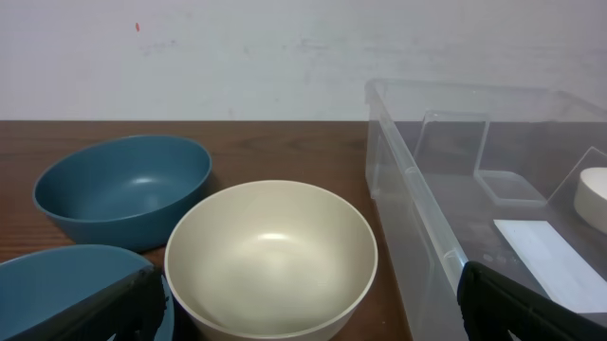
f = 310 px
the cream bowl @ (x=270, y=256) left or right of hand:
left
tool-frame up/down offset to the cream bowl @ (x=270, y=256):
down by 14.7 cm
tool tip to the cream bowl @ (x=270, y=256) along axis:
17.7 cm
